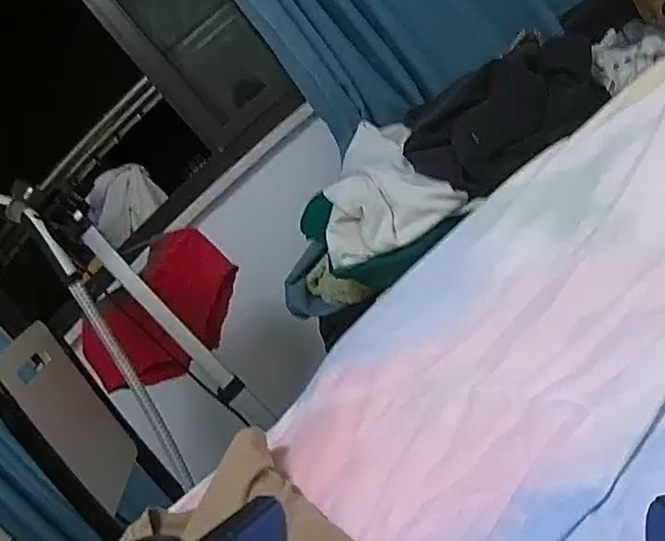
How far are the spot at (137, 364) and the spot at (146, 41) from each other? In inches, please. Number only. 36.1
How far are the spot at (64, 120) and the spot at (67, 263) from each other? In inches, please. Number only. 38.4
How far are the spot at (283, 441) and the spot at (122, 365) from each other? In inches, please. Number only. 28.9
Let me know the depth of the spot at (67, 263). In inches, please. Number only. 50.7
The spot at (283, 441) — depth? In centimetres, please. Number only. 63.8
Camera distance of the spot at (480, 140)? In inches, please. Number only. 49.4
